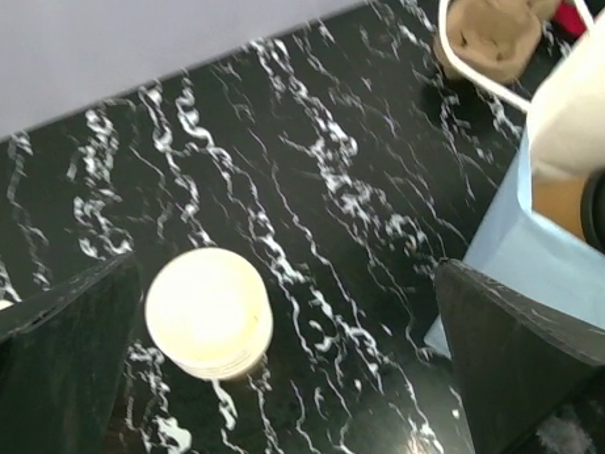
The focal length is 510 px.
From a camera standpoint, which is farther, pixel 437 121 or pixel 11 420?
pixel 437 121

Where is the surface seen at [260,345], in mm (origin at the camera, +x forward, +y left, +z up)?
(392, 32, -90)

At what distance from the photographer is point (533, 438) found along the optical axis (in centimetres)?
9.3

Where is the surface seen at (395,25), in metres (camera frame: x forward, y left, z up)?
(0.680, -0.126, 0.273)

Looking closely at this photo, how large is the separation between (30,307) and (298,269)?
0.439 m

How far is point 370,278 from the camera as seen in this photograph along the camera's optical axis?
0.528 metres

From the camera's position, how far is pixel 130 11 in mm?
551

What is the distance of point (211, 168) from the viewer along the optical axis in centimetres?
59.0

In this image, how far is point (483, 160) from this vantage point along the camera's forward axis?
1.917 ft

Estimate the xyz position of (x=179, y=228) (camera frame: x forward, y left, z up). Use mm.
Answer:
(557, 134, -2)

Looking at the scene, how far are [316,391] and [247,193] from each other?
0.225 m

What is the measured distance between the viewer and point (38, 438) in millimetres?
91

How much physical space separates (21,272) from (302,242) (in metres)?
0.301

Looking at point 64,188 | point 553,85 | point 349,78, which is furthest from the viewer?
point 349,78

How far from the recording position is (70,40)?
54.7cm

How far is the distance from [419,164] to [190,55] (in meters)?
0.320

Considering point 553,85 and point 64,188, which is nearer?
point 553,85

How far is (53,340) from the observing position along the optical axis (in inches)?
3.74

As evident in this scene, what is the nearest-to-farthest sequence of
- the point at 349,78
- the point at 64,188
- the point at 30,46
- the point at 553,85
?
the point at 553,85, the point at 30,46, the point at 64,188, the point at 349,78

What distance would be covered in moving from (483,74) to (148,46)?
39.4 centimetres

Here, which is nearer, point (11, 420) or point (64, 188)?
point (11, 420)

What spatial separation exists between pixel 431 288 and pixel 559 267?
10.15 inches

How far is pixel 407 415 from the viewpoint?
470 mm
